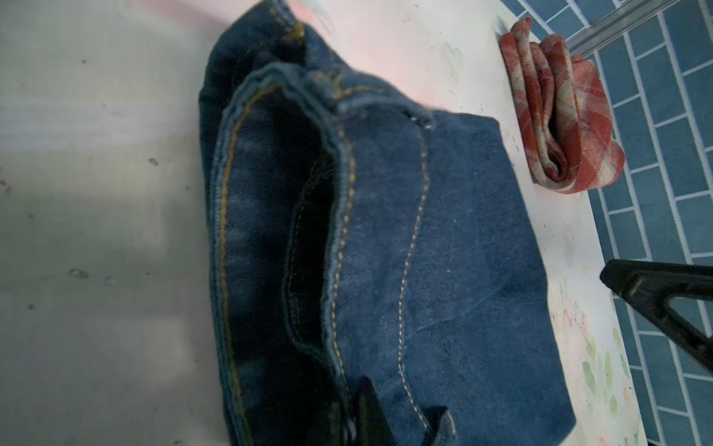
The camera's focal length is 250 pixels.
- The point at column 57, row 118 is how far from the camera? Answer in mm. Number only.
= 93
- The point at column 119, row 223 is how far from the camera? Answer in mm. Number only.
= 98
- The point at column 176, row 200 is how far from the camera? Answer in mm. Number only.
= 109
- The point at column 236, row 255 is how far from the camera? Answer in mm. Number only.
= 102
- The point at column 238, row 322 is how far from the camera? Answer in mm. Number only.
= 104
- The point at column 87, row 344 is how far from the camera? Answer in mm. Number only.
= 88
